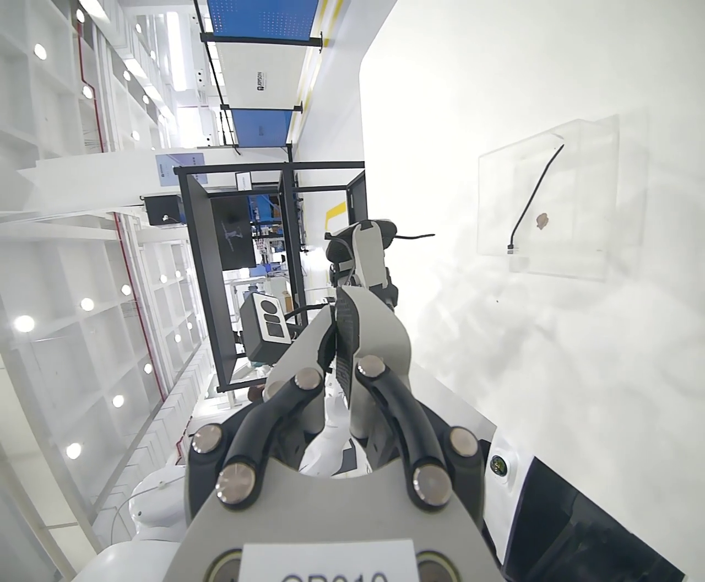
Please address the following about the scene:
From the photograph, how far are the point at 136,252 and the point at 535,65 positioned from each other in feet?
16.312

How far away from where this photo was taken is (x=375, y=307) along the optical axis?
0.102m

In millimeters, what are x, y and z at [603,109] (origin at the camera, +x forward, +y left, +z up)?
(174, -188, 136)

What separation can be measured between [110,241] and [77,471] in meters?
2.910

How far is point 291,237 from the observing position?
3.344ft

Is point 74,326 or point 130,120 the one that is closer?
point 74,326

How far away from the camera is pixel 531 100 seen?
22.5 cm

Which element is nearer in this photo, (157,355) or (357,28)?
(357,28)

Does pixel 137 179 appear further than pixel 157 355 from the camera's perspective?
No

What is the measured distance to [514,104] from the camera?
24.2 centimetres

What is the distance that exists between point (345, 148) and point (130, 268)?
3.652 metres

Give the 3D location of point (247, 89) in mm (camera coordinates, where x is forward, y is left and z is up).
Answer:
(3431, 1379, 2788)

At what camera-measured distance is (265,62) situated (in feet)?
9.692

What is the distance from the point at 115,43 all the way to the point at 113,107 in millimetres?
1085

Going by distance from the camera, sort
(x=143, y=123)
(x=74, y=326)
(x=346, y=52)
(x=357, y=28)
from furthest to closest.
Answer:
1. (x=143, y=123)
2. (x=74, y=326)
3. (x=346, y=52)
4. (x=357, y=28)

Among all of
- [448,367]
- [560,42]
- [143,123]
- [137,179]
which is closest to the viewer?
[560,42]

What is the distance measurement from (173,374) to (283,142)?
14.334 feet

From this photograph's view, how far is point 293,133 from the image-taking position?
178.24 inches

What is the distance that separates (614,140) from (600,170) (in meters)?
0.022

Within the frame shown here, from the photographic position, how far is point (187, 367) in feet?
15.509

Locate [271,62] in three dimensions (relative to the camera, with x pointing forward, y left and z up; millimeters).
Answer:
(2971, 923, 2765)

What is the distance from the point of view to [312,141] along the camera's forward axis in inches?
141.80

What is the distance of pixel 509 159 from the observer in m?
0.259
